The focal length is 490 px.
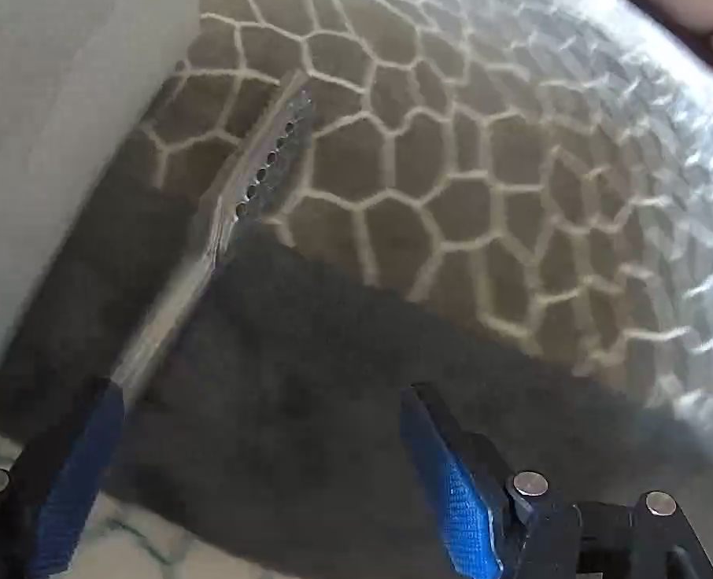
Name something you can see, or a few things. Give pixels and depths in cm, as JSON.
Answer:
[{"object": "perforated metal spatula", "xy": [249, 182], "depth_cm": 15.5}, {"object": "patterned cloth", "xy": [509, 143], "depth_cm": 20.2}]

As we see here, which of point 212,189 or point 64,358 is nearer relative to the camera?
point 64,358

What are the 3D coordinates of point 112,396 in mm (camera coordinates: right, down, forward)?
(-53, 25, 96)

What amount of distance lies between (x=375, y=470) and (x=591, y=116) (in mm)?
208

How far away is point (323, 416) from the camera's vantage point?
0.144m

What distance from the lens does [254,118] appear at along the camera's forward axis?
6.66 inches

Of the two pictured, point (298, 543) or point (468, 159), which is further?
point (468, 159)

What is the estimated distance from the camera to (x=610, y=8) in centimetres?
28.6

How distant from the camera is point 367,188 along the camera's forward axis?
0.173m

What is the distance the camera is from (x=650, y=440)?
7.01 inches

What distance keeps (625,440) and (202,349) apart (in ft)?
0.559

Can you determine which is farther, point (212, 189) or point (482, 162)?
point (482, 162)

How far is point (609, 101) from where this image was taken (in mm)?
239

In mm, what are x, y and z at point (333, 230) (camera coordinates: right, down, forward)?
(-8, -20, 164)

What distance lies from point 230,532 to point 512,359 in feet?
0.363

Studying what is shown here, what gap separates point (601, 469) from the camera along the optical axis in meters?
0.167

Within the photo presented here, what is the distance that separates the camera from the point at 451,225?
0.585ft

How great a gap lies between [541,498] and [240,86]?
0.169 meters
